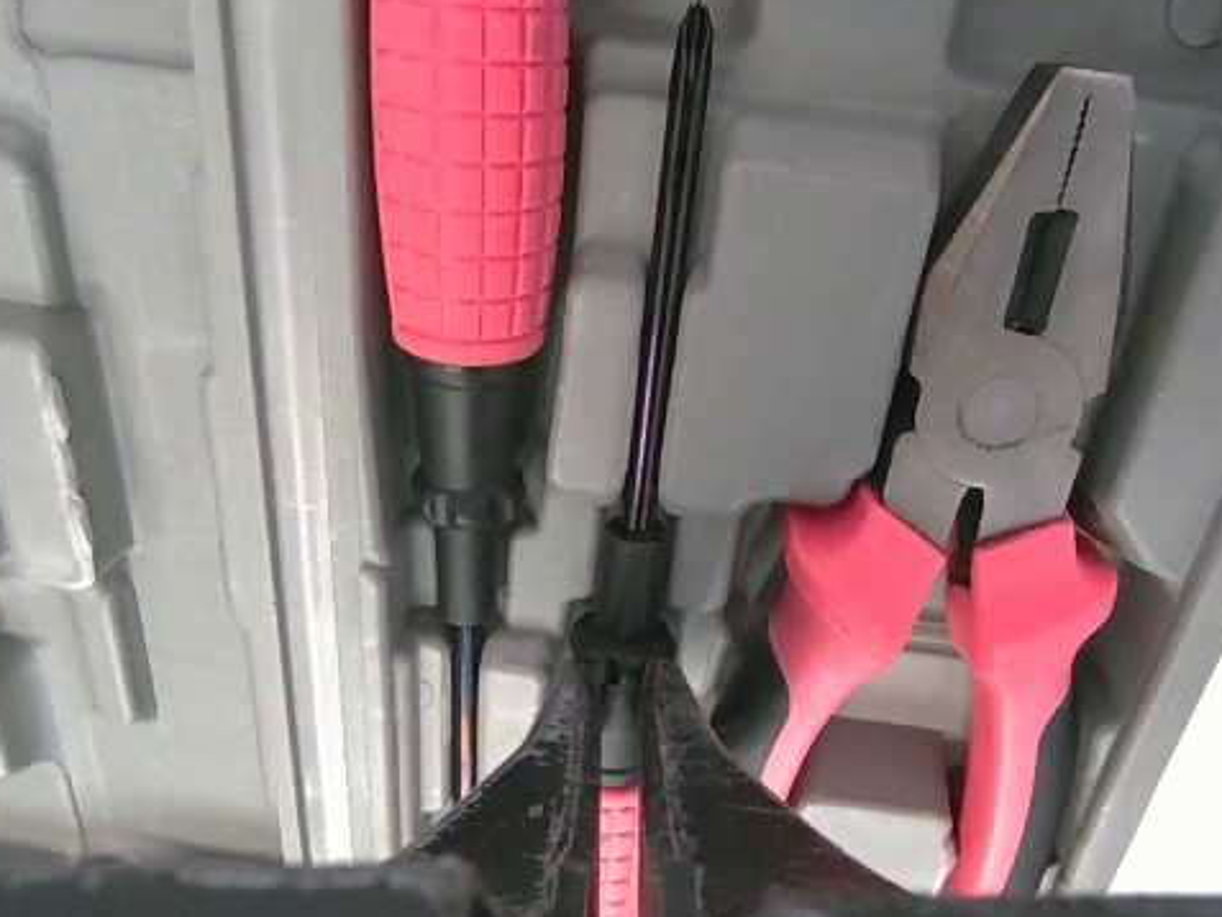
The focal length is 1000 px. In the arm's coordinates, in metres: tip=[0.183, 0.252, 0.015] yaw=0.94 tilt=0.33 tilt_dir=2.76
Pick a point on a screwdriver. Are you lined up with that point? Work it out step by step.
Screwdriver: pixel (467, 21)
Going straight down, the gripper lands at: (620, 673)
Error right in the image ≈ -0.014 m
Error up in the image ≈ 0.087 m
Image right, in the arm's axes = (cos(yaw), sin(yaw)) = (cos(0.94), sin(0.94)) = (0.590, 0.808)
Image up, in the arm's axes = (-sin(yaw), cos(yaw)) = (-0.808, 0.590)
Move = error right · image right + error up · image up = -0.014 · (0.590, 0.808) + 0.087 · (-0.808, 0.590) = (-0.079, 0.040) m
Goal = tip + move = (0.183, 0.252) + (-0.079, 0.040) = (0.104, 0.292) m
Distance to move = √((-0.079)² + 0.040²) = 0.089 m
Lined up (within 0.02 m)? 0.089 ≥ 0.02, so no
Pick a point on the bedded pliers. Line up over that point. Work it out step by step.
Bedded pliers: pixel (1010, 354)
Going straight down, the gripper lands at: (620, 673)
Error right in the image ≈ 0.045 m
Error up in the image ≈ 0.053 m
Image right, in the arm's axes = (cos(yaw), sin(yaw)) = (cos(0.94), sin(0.94)) = (0.590, 0.808)
Image up, in the arm's axes = (-sin(yaw), cos(yaw)) = (-0.808, 0.590)
Move = error right · image right + error up · image up = 0.045 · (0.590, 0.808) + 0.053 · (-0.808, 0.590) = (-0.016, 0.068) m
Goal = tip + move = (0.183, 0.252) + (-0.016, 0.068) = (0.167, 0.320) m
Distance to move = √((-0.016)² + 0.068²) = 0.070 m
Lined up before the move (within 0.02 m)? 0.070 ≥ 0.02, so no
